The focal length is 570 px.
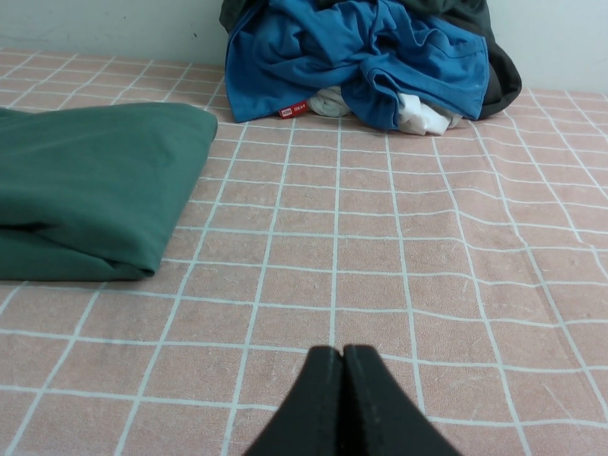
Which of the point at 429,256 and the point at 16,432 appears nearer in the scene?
the point at 16,432

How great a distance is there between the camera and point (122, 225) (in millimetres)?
364

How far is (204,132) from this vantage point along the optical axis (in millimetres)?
500

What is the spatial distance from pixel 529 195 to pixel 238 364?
12.68 inches

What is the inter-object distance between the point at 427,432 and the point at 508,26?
733 mm

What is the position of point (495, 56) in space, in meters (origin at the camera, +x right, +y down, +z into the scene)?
(0.204, -0.183, 0.612)

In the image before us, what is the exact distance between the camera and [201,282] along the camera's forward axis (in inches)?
15.19

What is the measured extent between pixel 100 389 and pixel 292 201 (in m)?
0.226

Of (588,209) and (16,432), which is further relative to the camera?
(588,209)

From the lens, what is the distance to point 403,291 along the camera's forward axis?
38.9cm

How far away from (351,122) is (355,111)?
0.024 metres

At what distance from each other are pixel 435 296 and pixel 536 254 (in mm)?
104

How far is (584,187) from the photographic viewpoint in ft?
1.746

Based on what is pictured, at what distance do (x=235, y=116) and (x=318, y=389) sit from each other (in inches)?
21.04

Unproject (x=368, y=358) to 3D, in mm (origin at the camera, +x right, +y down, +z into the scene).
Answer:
(12, 24, 107)

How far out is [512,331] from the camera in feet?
1.184

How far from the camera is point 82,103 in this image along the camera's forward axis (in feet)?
2.083

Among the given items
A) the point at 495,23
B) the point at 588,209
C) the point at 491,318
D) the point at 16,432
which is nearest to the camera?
the point at 16,432

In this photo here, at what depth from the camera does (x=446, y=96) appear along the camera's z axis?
582 mm

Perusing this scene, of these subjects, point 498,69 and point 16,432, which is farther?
point 498,69

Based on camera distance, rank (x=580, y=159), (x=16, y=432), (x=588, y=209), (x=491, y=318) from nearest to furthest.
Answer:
(x=16, y=432)
(x=491, y=318)
(x=588, y=209)
(x=580, y=159)

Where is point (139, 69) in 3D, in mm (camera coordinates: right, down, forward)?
(-205, -197, 731)

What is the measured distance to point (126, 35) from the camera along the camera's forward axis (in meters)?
0.750
